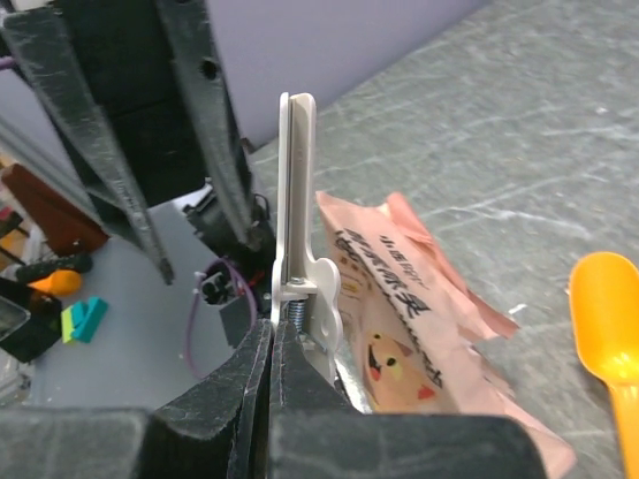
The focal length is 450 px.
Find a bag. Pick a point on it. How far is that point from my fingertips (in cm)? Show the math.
Where the fingertips would meet: pixel (275, 330), depth ≈ 14.9 cm
Bag: pixel (415, 319), depth ≈ 32.5 cm
Ahead = object depth - fingertip depth = 32.5 - 14.9 = 17.6 cm
Right of the fingertips ≈ 9.4 cm
Down from the fingertips ≈ 1.4 cm
Straight-line distance = √(ahead² + right² + down²) = √(17.6² + 9.4² + 1.4²) = 20.0 cm
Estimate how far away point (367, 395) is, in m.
0.487
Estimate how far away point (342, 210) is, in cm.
38.8
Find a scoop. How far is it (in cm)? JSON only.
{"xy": [609, 296], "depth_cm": 40.1}
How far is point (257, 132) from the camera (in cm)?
84.7
